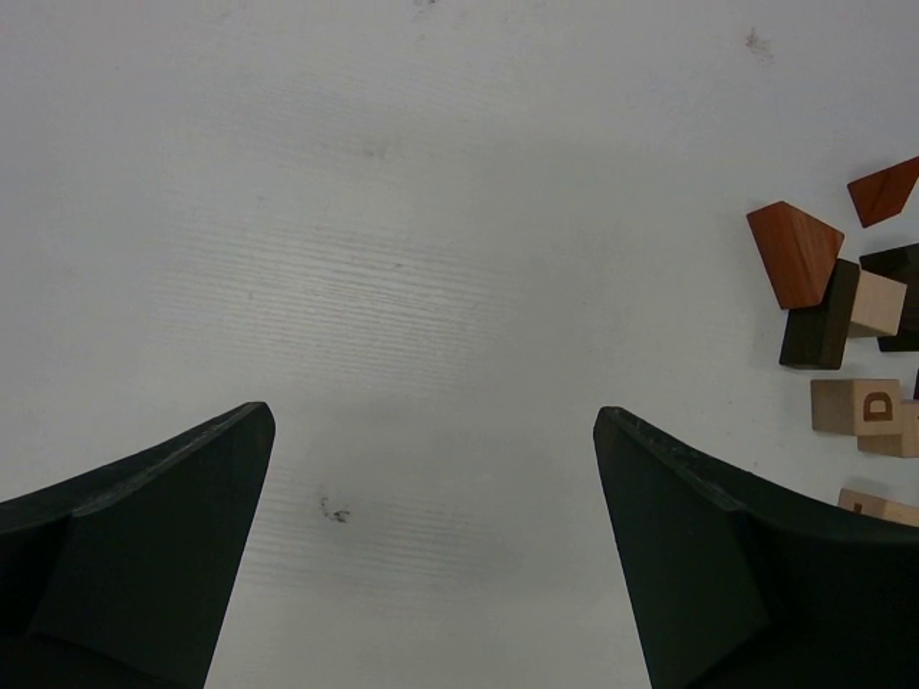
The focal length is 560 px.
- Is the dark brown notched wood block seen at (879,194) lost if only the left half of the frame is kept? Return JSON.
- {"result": "yes"}
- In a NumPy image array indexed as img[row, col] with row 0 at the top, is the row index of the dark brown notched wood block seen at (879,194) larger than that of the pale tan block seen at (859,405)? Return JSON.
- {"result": "no"}
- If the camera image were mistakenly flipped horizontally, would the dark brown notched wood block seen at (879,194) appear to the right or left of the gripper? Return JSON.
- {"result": "left"}
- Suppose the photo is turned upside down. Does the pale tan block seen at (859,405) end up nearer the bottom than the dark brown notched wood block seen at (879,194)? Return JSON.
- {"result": "no"}
